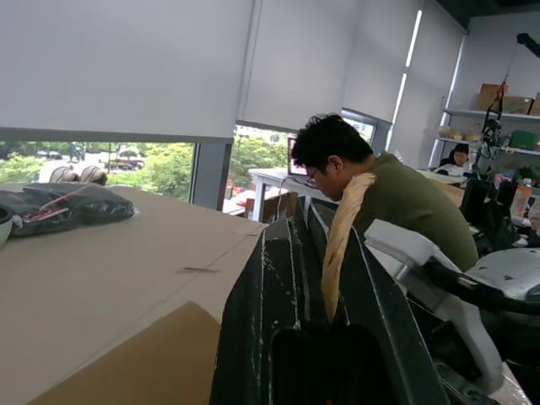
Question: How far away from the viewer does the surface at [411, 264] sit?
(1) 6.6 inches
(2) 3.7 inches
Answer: 1

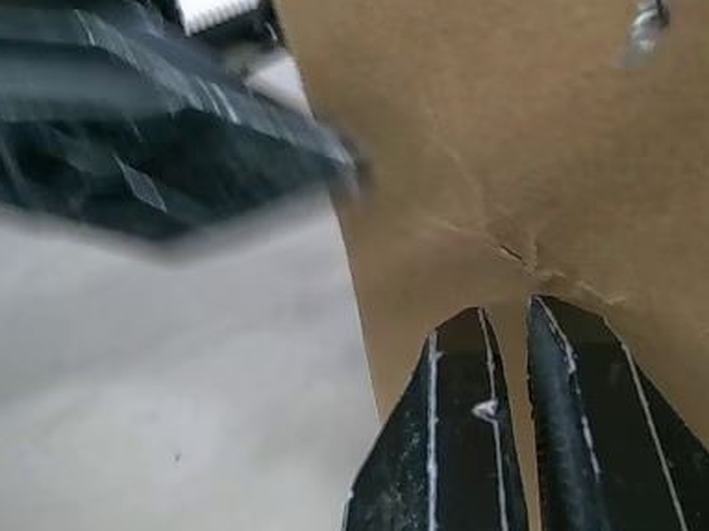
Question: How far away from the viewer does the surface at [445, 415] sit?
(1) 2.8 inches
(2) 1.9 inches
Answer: 1

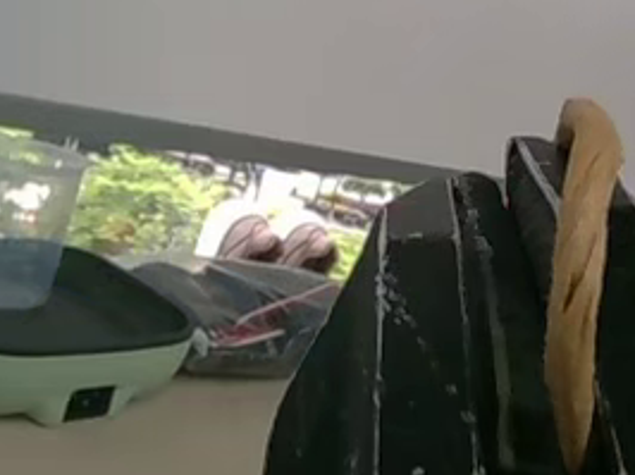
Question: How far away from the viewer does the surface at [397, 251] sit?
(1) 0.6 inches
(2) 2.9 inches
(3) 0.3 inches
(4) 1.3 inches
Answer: 2

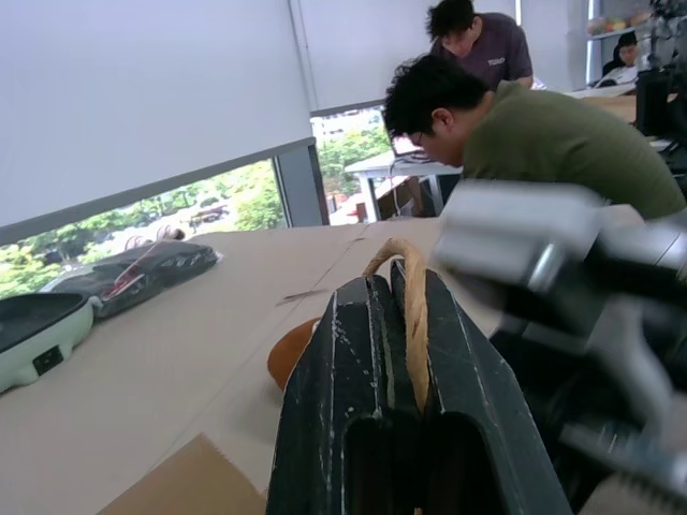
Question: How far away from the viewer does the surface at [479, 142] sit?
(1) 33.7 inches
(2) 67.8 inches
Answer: 1

